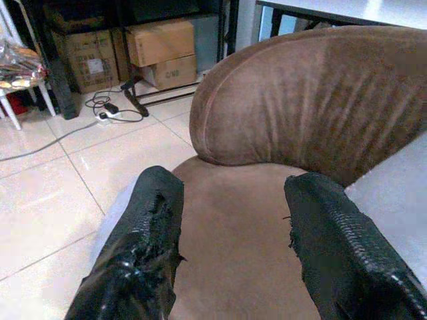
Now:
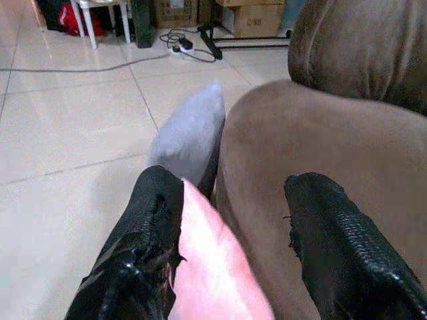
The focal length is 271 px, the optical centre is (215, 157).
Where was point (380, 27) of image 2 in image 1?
[250, 117]
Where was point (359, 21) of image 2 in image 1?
[234, 115]
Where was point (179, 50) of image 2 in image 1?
[106, 116]
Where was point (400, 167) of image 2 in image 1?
[276, 232]
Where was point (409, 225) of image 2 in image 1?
[281, 284]
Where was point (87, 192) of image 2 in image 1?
[39, 291]
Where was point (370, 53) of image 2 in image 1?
[249, 134]
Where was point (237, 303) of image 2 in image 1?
out of view
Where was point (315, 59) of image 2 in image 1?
[210, 146]
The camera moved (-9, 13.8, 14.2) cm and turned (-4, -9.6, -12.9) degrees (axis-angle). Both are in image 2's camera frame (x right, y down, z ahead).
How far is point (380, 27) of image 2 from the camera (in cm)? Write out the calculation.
Same point in image 1: (250, 117)
Lens distortion: small
With the camera's turn undone = (250, 117) rotated by (4, 9.6, 12.9) degrees = (309, 110)
Parallax in y = 110 - 27 = 83 px
Pixels from centre = 110 - 157 = -47 px
Depth = (focal length * move down - pixels from centre * move ahead) / parallax = (271 * 13.8 - (-47) * 14.2) / 83 = (3739.8 - (-667.4)) / 83 = 4407.2 / 83 = 53.1 cm
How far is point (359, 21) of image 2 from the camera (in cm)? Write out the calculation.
Same point in image 1: (234, 115)
Lens distortion: small
With the camera's turn undone = (234, 115) rotated by (4, 9.6, 12.9) degrees = (292, 105)
Parallax in y = 105 - 21 = 84 px
Pixels from centre = 105 - 157 = -52 px
Depth = (focal length * move down - pixels from centre * move ahead) / parallax = (271 * 13.8 - (-52) * 14.2) / 84 = (3739.8 - (-738.4)) / 84 = 4478.2 / 84 = 53.3 cm
